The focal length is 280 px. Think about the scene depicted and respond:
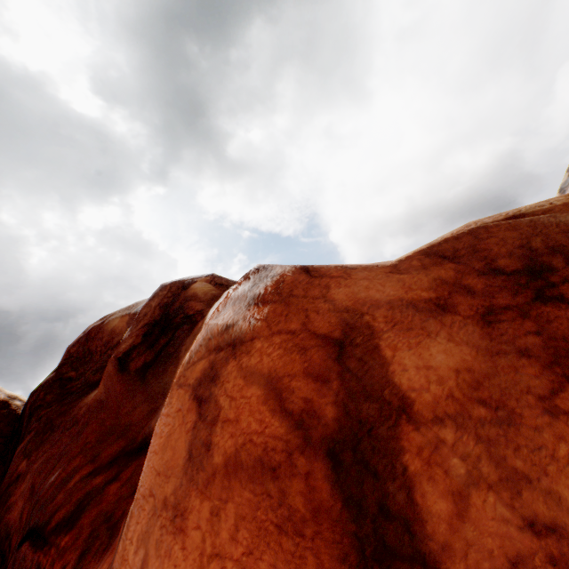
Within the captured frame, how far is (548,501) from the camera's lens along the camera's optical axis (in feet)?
6.02

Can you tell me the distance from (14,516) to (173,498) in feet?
20.7

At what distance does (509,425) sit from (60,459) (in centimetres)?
771

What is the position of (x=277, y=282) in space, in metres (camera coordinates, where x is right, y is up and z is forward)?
(-0.10, 0.03, 4.18)

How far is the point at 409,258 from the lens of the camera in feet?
14.8

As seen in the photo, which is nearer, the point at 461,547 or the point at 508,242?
the point at 461,547

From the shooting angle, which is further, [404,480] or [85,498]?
[85,498]

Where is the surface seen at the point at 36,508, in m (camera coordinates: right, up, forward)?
(-4.29, -3.86, 4.91)

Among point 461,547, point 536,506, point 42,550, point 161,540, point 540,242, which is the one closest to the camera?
point 461,547

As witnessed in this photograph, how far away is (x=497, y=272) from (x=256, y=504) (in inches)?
159

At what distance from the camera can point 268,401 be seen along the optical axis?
263 cm

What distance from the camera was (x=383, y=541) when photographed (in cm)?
172

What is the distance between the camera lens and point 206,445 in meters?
2.79

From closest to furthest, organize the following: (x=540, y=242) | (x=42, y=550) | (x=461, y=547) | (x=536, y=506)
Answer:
(x=461, y=547) < (x=536, y=506) < (x=540, y=242) < (x=42, y=550)

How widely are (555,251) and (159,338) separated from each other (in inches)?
304

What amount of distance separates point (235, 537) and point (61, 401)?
9.52m

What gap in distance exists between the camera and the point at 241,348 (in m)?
3.32

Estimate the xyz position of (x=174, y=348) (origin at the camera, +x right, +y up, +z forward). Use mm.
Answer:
(-2558, -1502, 6629)

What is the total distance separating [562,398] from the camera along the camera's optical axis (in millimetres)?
2436

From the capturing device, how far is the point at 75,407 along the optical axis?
7750mm

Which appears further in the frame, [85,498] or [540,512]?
[85,498]

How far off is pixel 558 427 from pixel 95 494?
20.2 feet

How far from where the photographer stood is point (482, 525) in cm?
179
